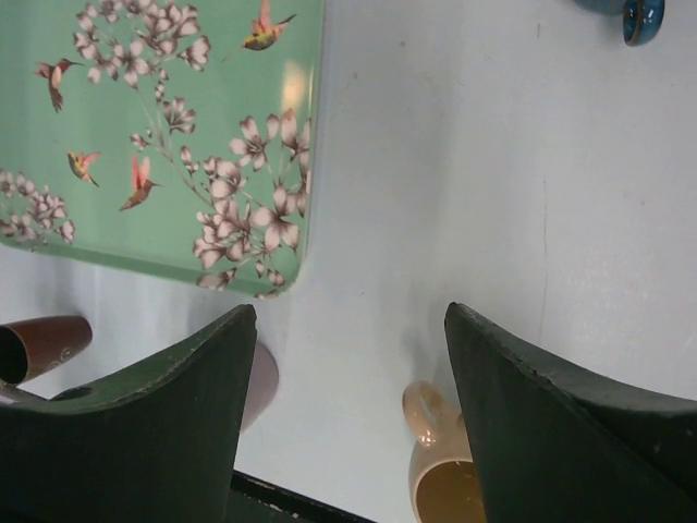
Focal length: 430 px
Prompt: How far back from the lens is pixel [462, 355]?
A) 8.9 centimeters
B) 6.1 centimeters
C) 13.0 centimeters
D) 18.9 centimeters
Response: C) 13.0 centimeters

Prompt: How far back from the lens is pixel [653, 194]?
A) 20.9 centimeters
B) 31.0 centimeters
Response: B) 31.0 centimeters

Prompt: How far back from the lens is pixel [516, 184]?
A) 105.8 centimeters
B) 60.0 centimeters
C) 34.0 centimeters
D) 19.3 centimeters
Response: C) 34.0 centimeters

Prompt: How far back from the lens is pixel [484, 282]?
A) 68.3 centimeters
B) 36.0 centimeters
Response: B) 36.0 centimeters

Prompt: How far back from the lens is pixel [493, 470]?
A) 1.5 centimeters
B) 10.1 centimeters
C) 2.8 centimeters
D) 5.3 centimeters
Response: B) 10.1 centimeters

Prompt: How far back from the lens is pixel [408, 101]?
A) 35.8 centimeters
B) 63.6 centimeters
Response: A) 35.8 centimeters

